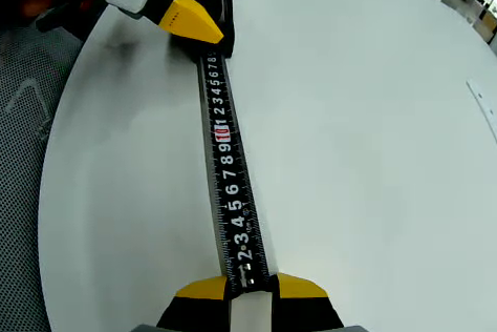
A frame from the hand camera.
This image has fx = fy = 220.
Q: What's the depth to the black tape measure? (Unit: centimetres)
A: The scene depth at the black tape measure is 12.2 centimetres.
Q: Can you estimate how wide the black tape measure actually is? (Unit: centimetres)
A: Edge to edge, the black tape measure spans 2.3 centimetres.
